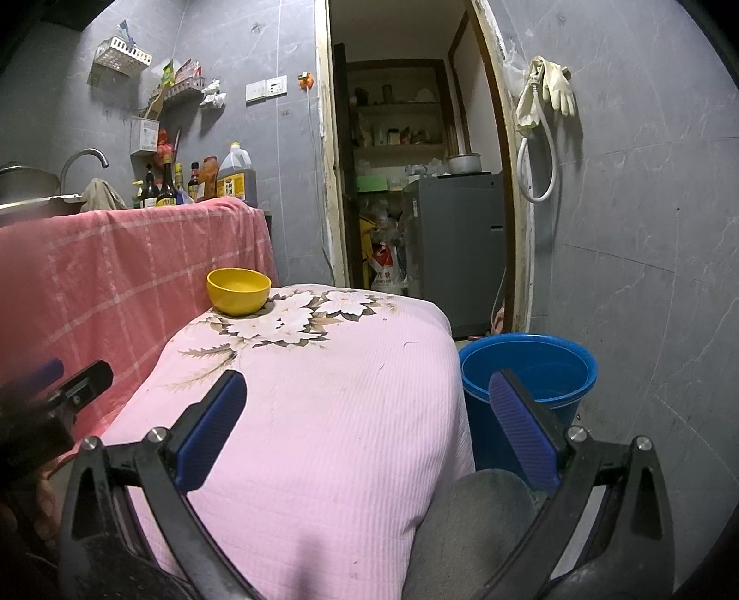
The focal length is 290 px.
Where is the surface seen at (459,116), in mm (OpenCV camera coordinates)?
(730, -1353, 1777)

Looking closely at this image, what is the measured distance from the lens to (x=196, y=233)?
51.5cm

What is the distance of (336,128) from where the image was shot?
90.7 cm

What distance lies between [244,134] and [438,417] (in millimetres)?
1087

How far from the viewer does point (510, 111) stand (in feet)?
2.665

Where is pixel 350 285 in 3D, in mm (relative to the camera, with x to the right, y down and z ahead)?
(-53, -29, 1088)

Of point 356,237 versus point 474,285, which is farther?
point 356,237

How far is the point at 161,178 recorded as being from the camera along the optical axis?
816 mm

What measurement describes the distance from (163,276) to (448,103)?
2.277m

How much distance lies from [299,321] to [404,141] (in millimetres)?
2002

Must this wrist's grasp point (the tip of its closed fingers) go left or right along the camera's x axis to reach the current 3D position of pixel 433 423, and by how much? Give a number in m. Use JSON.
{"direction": "right", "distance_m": 0.069}

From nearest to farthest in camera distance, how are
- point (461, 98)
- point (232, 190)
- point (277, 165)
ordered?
point (232, 190)
point (277, 165)
point (461, 98)

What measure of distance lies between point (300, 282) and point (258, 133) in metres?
0.592

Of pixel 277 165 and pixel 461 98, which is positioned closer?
pixel 277 165

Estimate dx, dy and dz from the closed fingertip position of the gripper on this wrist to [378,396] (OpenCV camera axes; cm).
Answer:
(1.4, 7.3, 15.8)

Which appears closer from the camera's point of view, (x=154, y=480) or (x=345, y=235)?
(x=154, y=480)

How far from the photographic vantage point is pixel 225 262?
62.6cm

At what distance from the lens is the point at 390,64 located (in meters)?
1.784

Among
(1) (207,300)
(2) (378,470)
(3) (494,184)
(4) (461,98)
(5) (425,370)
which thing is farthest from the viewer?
(4) (461,98)

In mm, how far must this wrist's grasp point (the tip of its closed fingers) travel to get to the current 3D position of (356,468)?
121

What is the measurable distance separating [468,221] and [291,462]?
1.311 meters

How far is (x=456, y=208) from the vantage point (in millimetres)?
1263

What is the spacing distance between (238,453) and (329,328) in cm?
30.1

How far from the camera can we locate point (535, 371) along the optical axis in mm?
515

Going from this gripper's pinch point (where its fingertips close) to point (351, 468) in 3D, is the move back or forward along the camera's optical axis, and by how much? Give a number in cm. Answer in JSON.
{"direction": "forward", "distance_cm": 6.4}

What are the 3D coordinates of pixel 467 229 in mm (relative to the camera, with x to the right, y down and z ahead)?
(499, -310, 1285)

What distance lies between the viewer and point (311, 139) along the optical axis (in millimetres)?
887
